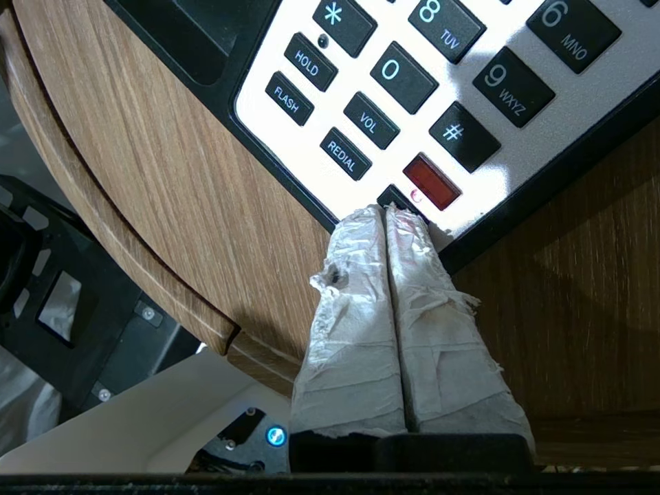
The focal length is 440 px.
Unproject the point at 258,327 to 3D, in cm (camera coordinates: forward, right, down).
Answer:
(20.4, -3.3, 3.7)

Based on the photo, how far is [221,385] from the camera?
30.4 cm

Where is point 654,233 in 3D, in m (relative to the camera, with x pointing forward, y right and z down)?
(0.125, 0.094, -0.004)

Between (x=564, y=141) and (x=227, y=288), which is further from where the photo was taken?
(x=227, y=288)

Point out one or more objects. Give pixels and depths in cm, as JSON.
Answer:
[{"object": "red key", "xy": [431, 182], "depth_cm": 11.5}]

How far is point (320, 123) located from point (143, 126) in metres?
0.108

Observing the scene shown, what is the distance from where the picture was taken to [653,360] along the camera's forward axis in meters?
0.136

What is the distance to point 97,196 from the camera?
217mm

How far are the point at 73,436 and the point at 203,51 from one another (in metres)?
0.178

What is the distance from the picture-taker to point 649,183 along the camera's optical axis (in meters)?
0.121

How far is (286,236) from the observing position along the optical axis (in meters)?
0.182

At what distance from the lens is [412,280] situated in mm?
95

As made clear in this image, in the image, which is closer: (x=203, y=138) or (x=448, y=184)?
(x=448, y=184)

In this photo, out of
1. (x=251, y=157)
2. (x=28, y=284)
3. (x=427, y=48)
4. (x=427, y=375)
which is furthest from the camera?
(x=28, y=284)

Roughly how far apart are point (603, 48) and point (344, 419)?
83mm

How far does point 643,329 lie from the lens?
0.134 meters

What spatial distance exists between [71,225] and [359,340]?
1.391 ft

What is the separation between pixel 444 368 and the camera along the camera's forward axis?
0.078 m
